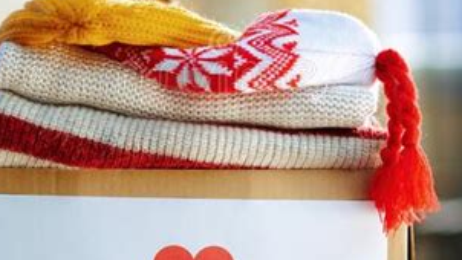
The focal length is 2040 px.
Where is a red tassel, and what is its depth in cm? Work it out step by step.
Location: (401, 150)
Edge pixels: (393, 49), (406, 222)
Size in the image = √((406 - 393)² + (222 - 49)²) = 173 px
Physical size ≈ 12.2 cm
Depth = focal length × physical size / size in the image = 2040 × 12.2 / 173 = 143.9 cm
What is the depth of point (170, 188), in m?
1.457
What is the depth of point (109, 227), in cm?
145.8
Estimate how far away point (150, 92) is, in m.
1.472
